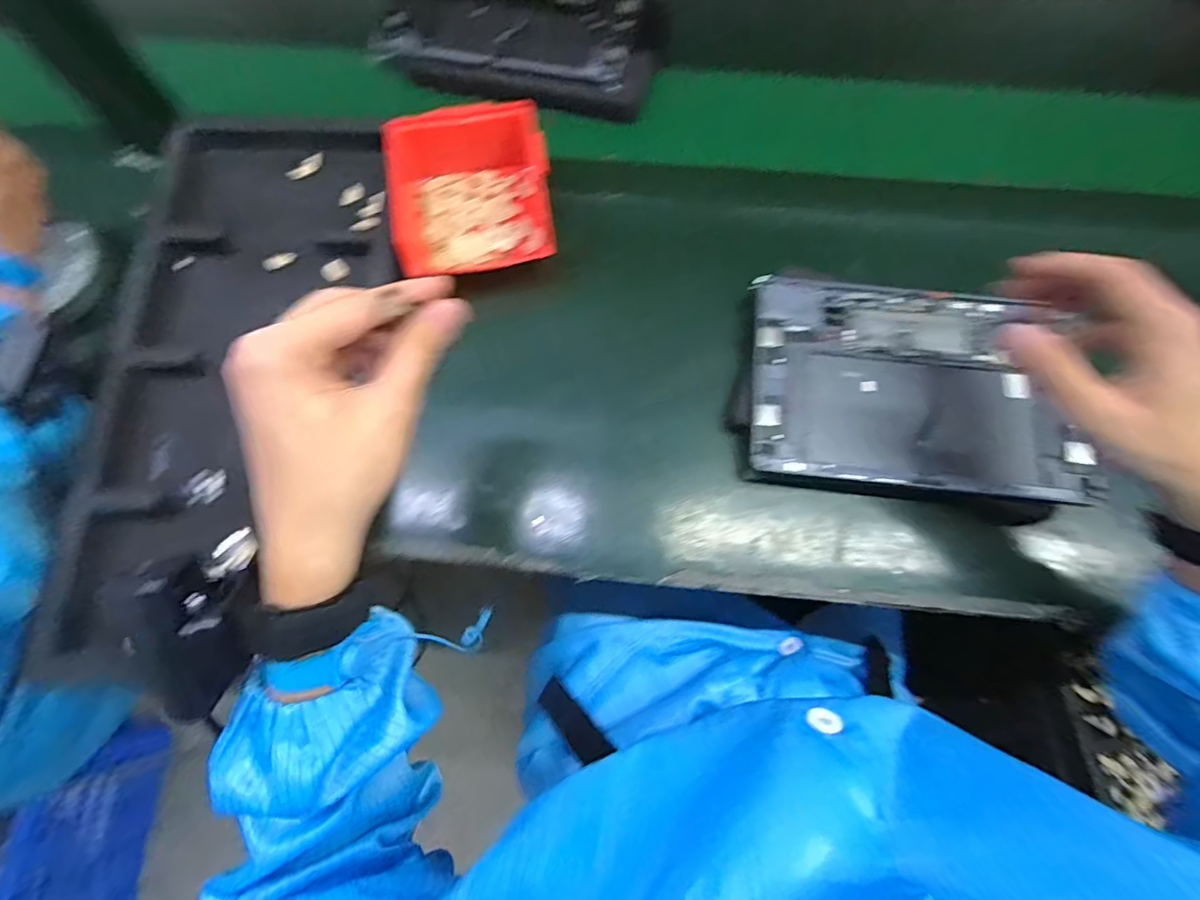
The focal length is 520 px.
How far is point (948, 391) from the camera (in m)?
0.392
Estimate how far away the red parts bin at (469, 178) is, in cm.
47.0
